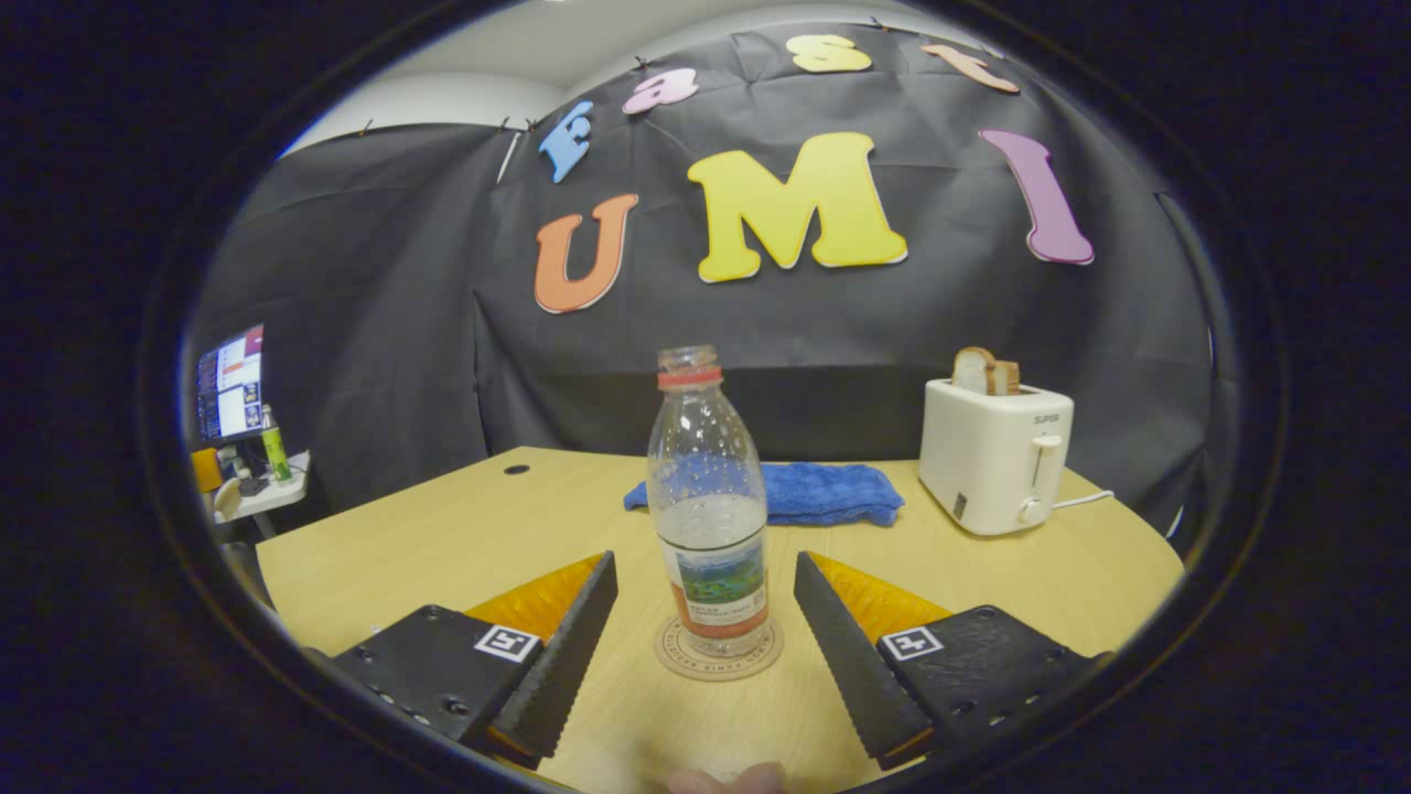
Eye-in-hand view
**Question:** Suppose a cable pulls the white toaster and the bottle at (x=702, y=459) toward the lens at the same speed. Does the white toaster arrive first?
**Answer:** no

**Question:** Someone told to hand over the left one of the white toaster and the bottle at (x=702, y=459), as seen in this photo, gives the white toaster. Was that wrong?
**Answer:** yes

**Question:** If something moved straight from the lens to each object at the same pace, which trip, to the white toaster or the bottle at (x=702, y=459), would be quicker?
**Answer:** the bottle

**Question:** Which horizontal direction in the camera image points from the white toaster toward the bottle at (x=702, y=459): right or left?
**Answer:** left

